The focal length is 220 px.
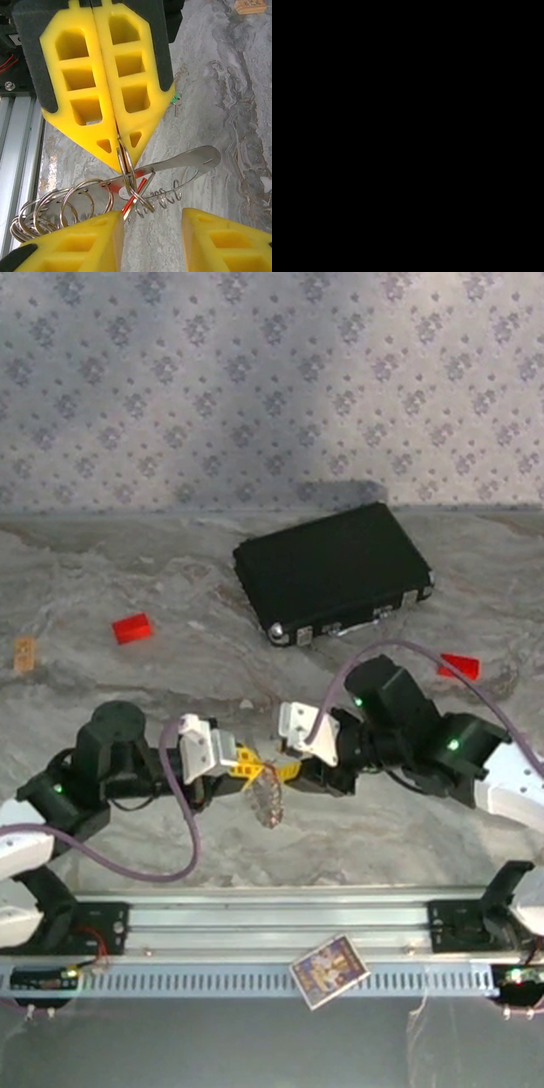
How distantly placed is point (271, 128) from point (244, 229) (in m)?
0.308

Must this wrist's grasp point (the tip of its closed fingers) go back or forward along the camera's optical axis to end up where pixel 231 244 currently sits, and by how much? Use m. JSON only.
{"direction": "back", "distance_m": 0.022}

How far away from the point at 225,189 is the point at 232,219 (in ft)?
0.121

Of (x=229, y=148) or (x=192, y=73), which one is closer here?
(x=229, y=148)

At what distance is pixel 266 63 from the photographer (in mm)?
387

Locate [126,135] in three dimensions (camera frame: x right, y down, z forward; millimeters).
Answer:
(-4, 0, 88)

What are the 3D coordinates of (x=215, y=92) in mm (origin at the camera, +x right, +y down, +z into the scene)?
(128, -70, 350)

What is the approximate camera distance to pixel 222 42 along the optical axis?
1.338 ft

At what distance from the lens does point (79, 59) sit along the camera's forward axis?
0.264 feet

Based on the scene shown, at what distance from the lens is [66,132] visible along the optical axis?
8.5cm

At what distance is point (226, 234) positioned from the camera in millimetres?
70

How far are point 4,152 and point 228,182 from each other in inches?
11.52

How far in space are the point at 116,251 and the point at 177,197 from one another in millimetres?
204

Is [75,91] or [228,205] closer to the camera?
[75,91]

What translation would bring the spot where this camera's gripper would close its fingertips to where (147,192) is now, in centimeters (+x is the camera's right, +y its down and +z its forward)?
(0.6, 3.5, 17.9)

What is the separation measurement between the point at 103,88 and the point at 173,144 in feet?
0.762

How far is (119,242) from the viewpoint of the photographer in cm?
8.4

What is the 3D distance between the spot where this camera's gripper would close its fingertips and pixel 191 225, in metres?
0.023

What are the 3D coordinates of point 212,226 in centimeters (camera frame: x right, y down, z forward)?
(2.5, 3.0, 7.1)

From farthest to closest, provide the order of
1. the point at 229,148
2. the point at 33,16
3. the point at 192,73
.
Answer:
the point at 192,73
the point at 229,148
the point at 33,16

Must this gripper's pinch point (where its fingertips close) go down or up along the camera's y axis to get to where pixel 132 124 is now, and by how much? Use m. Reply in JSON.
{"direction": "up", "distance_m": 0.040}

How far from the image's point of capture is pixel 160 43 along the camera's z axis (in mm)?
84

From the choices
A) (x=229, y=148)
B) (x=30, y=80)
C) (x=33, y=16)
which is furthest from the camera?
(x=30, y=80)

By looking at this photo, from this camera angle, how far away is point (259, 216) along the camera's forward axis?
0.859 feet

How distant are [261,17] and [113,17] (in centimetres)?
50.9

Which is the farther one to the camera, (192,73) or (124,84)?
(192,73)

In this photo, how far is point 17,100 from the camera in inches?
13.11
